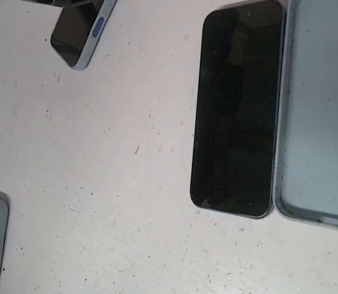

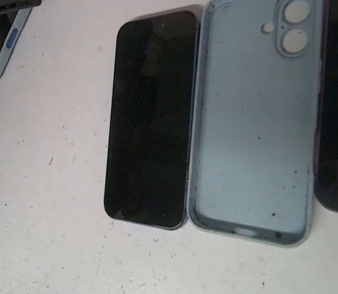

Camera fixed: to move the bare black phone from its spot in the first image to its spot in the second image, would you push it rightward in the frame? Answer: no
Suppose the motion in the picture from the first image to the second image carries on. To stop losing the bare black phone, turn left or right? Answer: left
